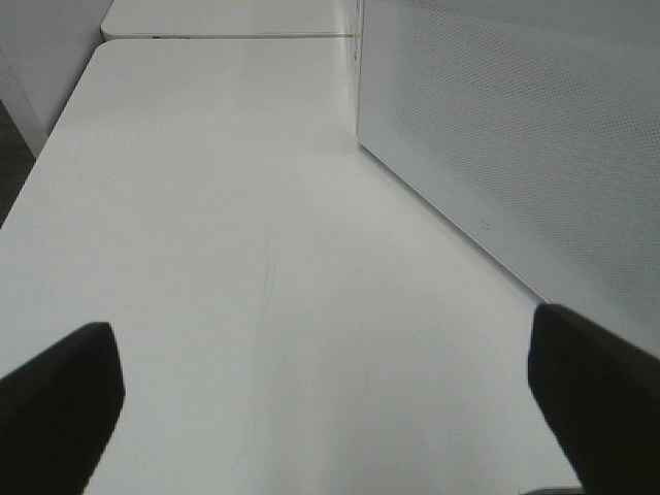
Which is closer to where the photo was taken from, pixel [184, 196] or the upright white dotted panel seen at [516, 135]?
The upright white dotted panel seen at [516, 135].
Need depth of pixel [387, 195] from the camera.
I'd estimate 50.6 cm.
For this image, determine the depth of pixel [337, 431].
About 35.4 cm.
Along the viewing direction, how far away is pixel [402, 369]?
Its depth is about 38.4 cm.
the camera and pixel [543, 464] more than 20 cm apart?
Yes.
